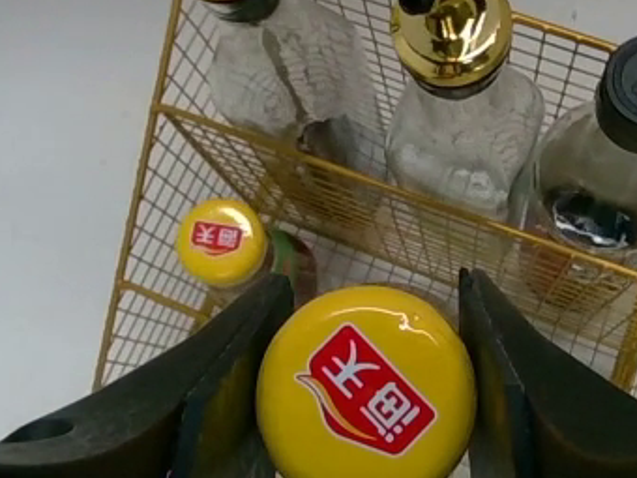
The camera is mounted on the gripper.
Let me know the depth of point 23,293. (Unit: inches) Format: JSON

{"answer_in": 21.4}

Distance, point 607,167 to point 488,400? (Unit: inches) Format: JSON

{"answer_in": 7.2}

Does point 488,400 appear closer to the camera than point 607,167 in this picture? Format: JSON

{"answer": true}

How much is the distance from point 23,293 to point 452,115? (Unit: inches) Format: JSON

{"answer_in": 15.7}

Depth of point 203,424 from the viewer? (Unit: inches) Format: JSON

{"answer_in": 3.3}

Using depth, how far is point 203,424 from point 381,194? (Unit: inches) Format: JSON

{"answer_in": 9.5}

For my depth test, please say which of point 452,115 and point 94,192 is the farther object. Format: JSON

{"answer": "point 94,192"}

Please tell me the depth of point 381,194 as seen from the camera. (Unit: inches) Format: JSON

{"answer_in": 12.5}

